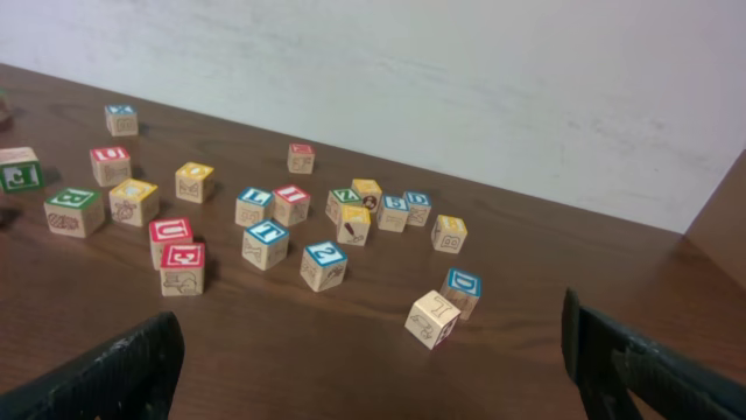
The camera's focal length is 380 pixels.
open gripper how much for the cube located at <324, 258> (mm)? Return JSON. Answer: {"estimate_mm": 40}
